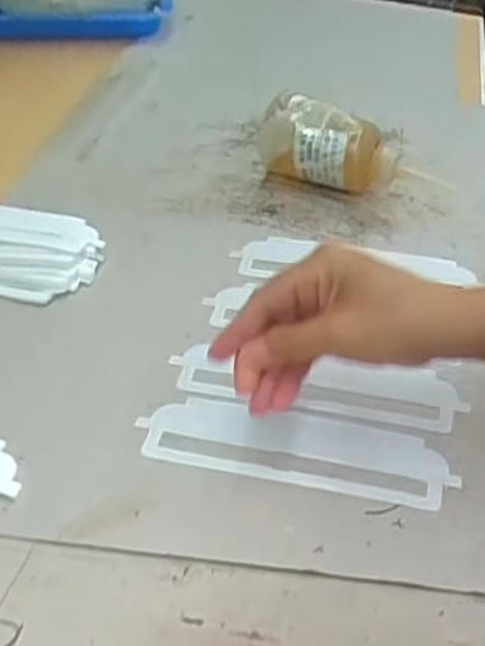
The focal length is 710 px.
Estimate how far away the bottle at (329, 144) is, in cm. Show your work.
Edges: (260, 127), (398, 163)
Actual size: about 12.1 cm
Size in the image = sqrt((398 - 260)^2 + (163 - 127)^2) = 143 px
Depth = focal length * actual size / size in the image = 710 * 12.1 / 143 = 60.1 cm
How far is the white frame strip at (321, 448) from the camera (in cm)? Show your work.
Edges: (139, 419), (459, 481)
Actual size: about 19.6 cm
Size in the image = sqrt((459 - 139)^2 + (481 - 419)^2) = 326 px
Depth = focal length * actual size / size in the image = 710 * 19.6 / 326 = 42.7 cm
